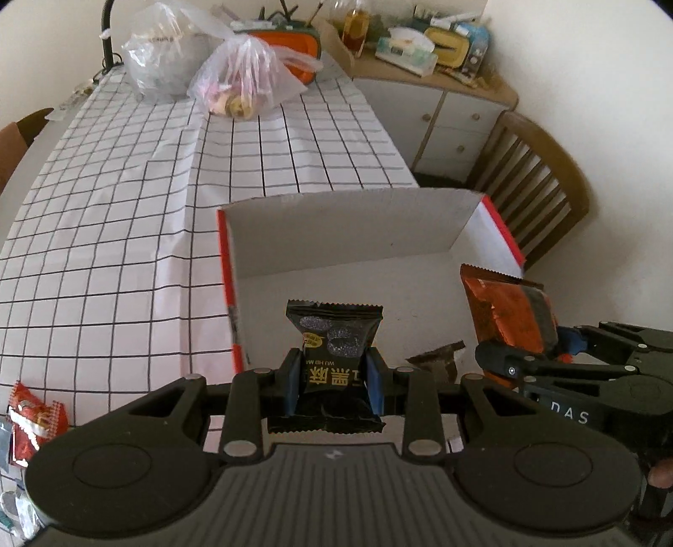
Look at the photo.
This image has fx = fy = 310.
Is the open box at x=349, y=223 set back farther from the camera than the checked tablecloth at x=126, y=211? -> no
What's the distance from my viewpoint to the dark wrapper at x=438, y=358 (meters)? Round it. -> 0.28 m
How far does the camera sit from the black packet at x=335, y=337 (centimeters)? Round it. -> 13 cm
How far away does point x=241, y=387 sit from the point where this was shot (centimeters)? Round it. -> 9 cm
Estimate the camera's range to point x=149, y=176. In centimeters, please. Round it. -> 39 cm
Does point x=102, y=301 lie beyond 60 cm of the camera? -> no
